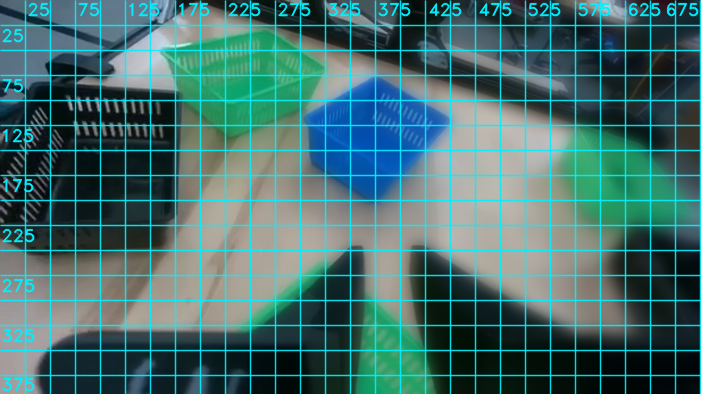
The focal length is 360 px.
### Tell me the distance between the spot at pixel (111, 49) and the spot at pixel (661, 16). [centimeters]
Around 54.5 centimeters, point to point.

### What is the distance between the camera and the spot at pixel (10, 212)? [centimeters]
The spot at pixel (10, 212) sits about 23.3 centimeters away.

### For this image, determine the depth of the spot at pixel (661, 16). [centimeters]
The depth is 22.0 centimeters.

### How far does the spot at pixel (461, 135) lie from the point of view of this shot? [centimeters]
Its depth is about 51.5 centimeters.

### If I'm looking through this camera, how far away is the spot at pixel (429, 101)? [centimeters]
The spot at pixel (429, 101) sits about 56.1 centimeters away.

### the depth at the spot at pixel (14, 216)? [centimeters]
Roughly 23.7 centimeters.

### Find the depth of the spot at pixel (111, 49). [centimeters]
The camera is 43.9 centimeters from the spot at pixel (111, 49).

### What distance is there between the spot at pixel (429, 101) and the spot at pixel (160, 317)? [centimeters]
Approximately 47.2 centimeters.

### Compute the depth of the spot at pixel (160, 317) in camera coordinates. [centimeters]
Close to 24.2 centimeters.

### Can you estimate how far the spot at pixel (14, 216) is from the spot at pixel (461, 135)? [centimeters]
48.7 centimeters

